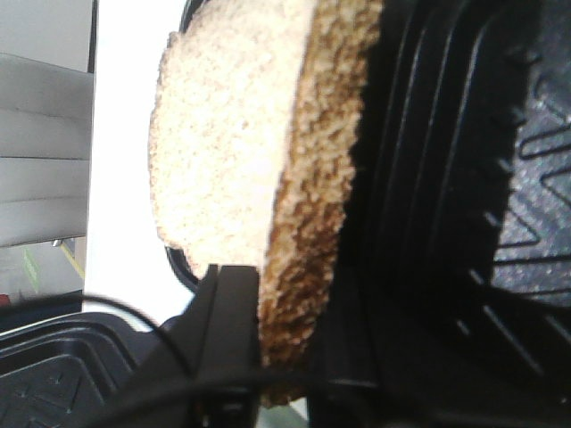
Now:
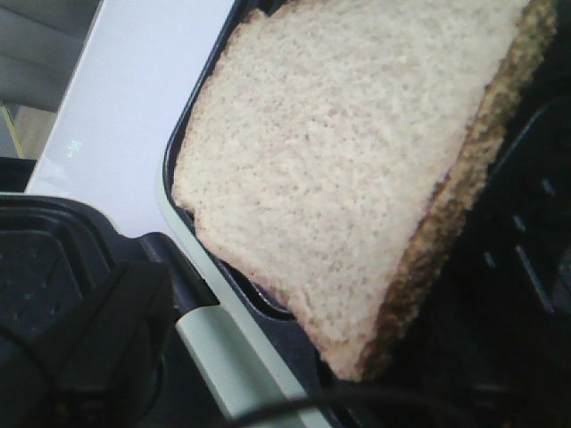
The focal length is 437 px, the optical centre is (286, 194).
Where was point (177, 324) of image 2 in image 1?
hidden
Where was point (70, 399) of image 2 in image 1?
on the gripper
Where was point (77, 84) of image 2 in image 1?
[96, 202]
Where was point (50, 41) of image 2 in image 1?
[77, 174]
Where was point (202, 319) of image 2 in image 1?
hidden
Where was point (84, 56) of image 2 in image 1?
[94, 175]
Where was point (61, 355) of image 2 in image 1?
on the gripper
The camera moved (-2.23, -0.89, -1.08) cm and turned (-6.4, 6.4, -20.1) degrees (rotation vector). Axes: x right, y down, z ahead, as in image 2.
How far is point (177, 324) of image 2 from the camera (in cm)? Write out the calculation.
In image 1: hidden, so can't triangulate
Depth ≈ 16.2 cm
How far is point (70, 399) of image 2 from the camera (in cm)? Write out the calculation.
In image 1: it moves with the camera, so can't triangulate
Depth ≈ 6.8 cm
